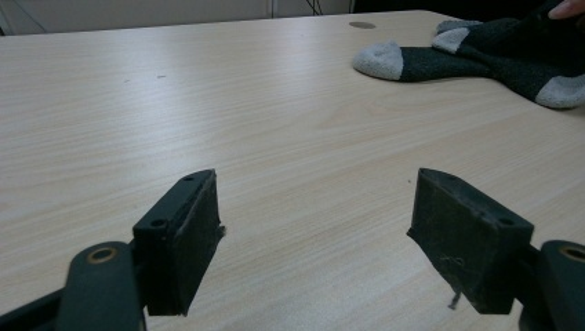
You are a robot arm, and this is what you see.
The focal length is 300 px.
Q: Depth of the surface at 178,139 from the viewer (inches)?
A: 8.3in from the camera.
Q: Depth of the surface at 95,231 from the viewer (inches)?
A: 5.7in from the camera.
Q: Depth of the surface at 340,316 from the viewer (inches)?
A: 4.8in from the camera.
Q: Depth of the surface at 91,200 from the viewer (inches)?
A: 6.3in from the camera.
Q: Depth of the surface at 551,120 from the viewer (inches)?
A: 11.6in from the camera.
